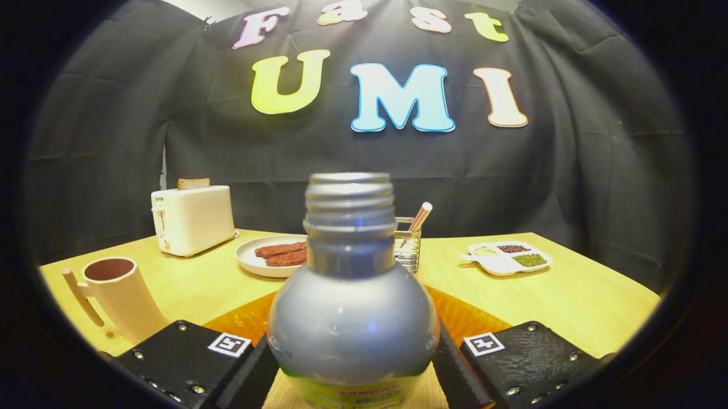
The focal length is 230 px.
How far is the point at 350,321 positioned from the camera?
2.48 inches

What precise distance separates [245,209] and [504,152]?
922mm

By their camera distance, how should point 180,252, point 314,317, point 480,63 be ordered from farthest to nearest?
point 480,63 → point 180,252 → point 314,317

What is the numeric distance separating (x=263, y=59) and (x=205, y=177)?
0.615 meters

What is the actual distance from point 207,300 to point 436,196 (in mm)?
654

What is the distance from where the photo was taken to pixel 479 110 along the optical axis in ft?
2.132

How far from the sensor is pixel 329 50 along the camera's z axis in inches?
26.82

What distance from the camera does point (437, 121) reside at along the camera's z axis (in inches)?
26.32

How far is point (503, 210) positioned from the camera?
66.2cm

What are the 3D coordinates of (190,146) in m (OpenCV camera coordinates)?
(-0.740, -0.282, 0.746)

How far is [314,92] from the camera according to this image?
2.271ft

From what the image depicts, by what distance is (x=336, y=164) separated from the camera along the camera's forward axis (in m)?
0.707

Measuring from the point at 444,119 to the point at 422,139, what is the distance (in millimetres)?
116

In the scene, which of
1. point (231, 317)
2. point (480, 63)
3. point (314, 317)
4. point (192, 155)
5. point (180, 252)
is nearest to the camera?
point (314, 317)

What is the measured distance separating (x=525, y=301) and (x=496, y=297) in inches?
1.87

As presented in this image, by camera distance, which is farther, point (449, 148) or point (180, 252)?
point (449, 148)

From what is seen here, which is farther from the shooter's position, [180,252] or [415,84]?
[415,84]

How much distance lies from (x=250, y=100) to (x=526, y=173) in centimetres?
104.8

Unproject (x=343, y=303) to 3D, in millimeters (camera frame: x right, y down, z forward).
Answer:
(-6, 36, 67)

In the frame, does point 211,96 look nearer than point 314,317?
No

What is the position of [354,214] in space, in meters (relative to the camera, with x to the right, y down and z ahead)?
(-0.003, 0.003, 0.070)

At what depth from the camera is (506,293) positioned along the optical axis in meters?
0.266

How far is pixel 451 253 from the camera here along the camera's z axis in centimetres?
46.6
